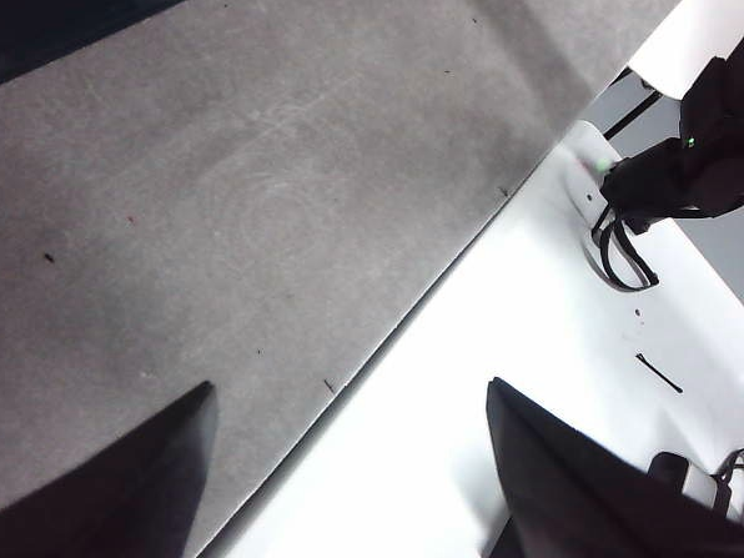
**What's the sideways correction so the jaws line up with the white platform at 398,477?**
Right: 2.5 cm.

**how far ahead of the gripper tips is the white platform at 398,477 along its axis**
Approx. 15.7 cm.

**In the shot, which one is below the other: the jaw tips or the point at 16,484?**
The point at 16,484.

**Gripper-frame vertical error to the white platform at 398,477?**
Down: 16.1 cm.

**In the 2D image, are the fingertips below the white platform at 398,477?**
No.

